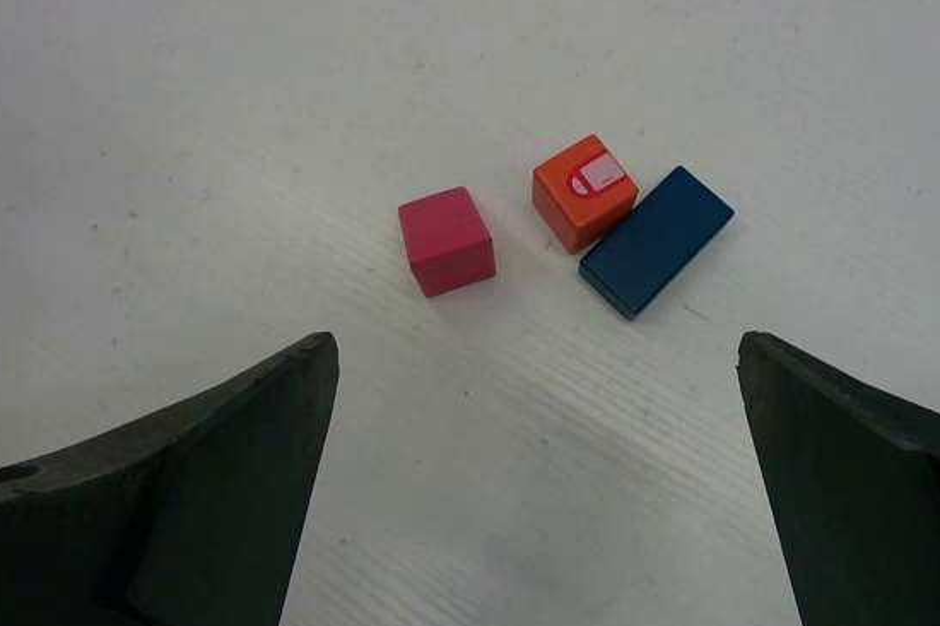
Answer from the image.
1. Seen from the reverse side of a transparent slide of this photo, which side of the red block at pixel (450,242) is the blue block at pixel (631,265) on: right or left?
left
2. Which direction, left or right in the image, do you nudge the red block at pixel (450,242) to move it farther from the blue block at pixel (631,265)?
left
